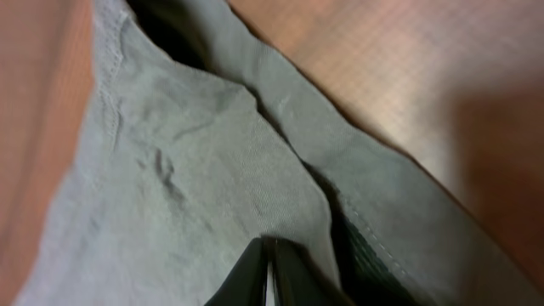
the spot at (187, 193) distance from lens: 130 mm
more remote of the spot at (56, 44) and the spot at (92, 104): The spot at (56, 44)
the spot at (110, 200) or the spot at (240, 222) in front: The spot at (240, 222)
distance from the spot at (56, 44) to the spot at (99, 236): 155 mm
depth at the spot at (99, 236): 199 mm
the spot at (47, 28) camera depth: 206 mm
